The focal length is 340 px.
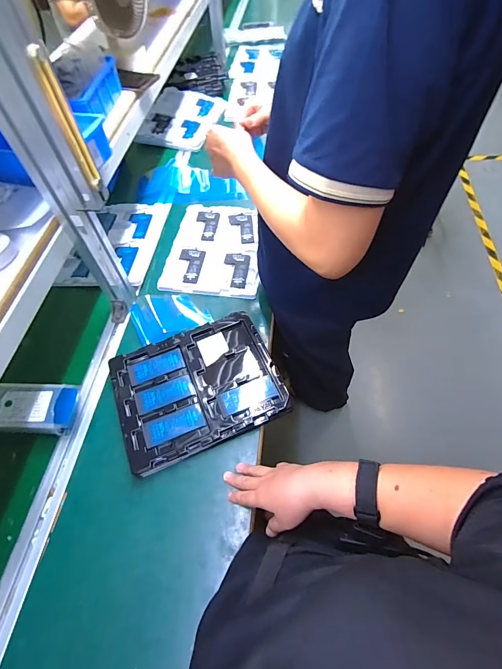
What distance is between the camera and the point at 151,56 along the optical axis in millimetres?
854

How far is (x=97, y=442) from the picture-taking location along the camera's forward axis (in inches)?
22.09

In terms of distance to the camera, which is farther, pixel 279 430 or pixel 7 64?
pixel 279 430

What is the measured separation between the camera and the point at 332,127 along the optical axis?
10.61 inches

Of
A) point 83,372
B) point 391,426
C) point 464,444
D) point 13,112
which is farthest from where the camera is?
point 391,426

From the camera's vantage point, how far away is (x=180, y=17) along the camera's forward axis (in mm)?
1006

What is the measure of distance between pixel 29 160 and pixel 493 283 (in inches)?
74.43

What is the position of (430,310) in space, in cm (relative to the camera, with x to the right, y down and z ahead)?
(90.0, -12.1, 169.9)

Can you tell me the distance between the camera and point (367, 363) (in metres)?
1.798

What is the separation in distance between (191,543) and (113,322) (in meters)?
0.436

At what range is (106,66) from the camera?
2.286 feet

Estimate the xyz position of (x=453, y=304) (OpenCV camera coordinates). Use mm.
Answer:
(992, -148, 1657)

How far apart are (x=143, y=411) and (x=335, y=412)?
0.920m

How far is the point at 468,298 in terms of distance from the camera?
1641 mm

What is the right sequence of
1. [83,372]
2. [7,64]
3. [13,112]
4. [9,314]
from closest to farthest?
[7,64] < [13,112] < [9,314] < [83,372]

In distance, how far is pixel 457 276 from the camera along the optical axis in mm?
1687

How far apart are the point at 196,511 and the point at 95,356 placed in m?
0.355

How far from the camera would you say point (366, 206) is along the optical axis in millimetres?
342

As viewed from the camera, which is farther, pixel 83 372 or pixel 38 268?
pixel 83 372

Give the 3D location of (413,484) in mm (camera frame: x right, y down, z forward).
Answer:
(164, 152, 342)

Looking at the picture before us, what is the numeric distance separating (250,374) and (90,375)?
1.005 feet

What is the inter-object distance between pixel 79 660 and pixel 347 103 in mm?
668

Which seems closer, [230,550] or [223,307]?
[230,550]
